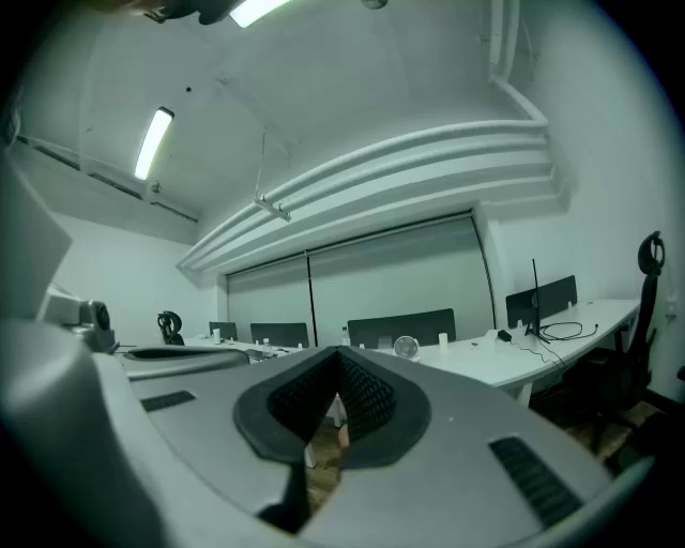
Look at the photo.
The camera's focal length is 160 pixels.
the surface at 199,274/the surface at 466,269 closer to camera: the surface at 466,269
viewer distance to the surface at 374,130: 5 feet
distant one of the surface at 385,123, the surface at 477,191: the surface at 385,123
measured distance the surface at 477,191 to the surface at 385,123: 4 feet
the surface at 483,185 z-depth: 3 feet
